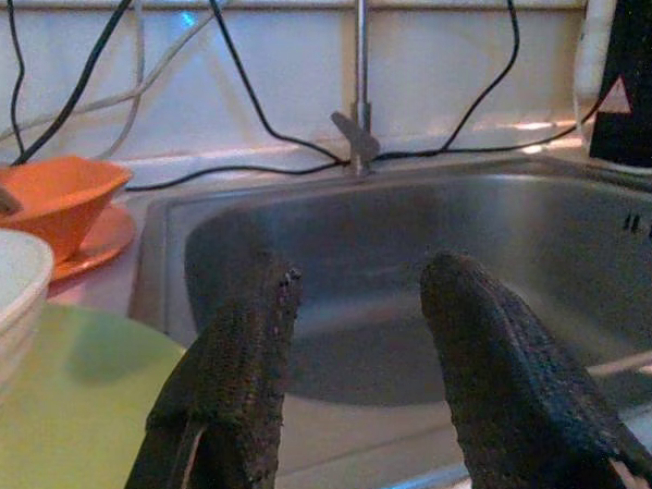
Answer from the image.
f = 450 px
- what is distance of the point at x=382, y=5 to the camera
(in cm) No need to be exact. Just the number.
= 52
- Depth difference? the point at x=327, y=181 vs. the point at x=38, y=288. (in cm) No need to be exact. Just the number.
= 40
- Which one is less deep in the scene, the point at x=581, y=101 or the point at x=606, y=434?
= point at x=606, y=434
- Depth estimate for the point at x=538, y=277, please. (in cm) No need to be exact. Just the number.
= 55
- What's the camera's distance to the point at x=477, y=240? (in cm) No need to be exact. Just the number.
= 57
